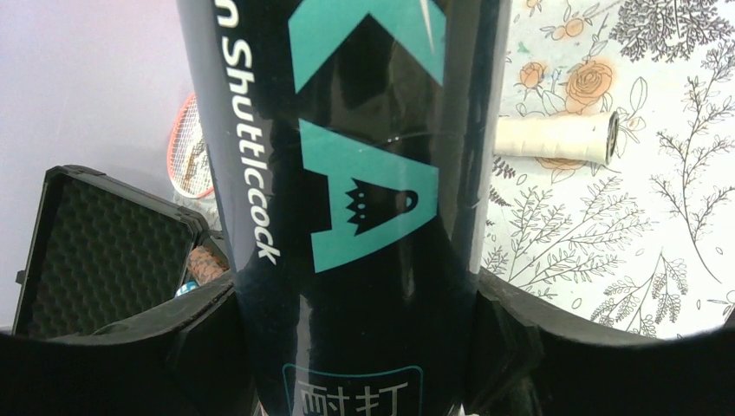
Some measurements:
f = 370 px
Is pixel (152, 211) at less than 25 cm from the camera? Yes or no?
no
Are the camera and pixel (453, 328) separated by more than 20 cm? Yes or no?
no
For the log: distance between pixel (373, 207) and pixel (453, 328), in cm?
~4.0 cm
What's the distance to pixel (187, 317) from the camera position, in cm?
~8.0 cm
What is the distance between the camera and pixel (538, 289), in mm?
~248 mm
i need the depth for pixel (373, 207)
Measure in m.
~0.065 m
